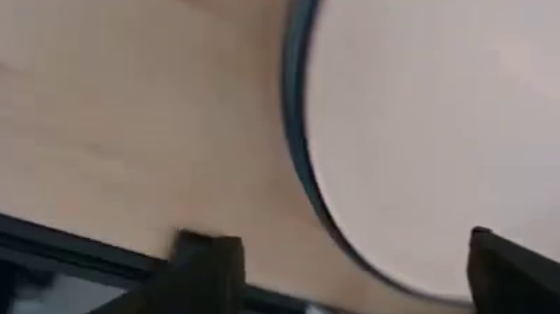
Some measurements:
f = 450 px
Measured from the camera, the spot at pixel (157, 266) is 208 mm away.
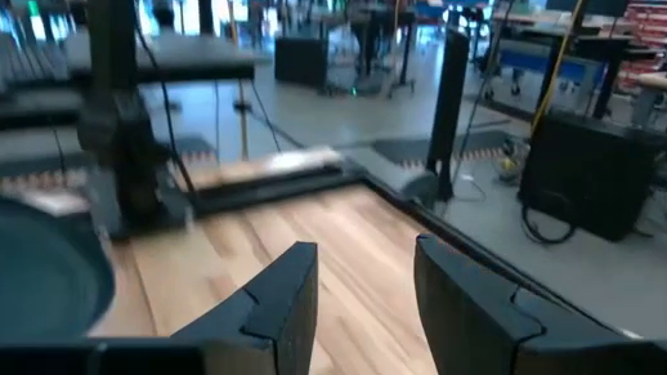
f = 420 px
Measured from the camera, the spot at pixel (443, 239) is 606 mm away.
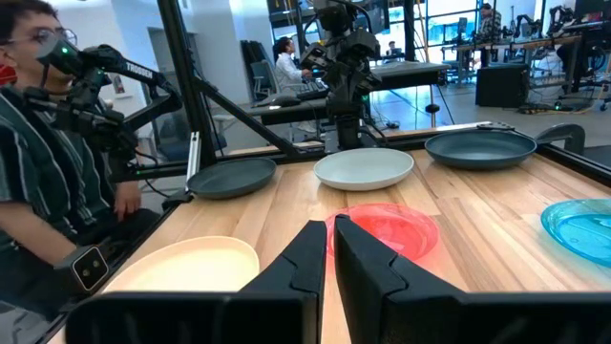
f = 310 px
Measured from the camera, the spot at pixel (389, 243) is 402 mm away.
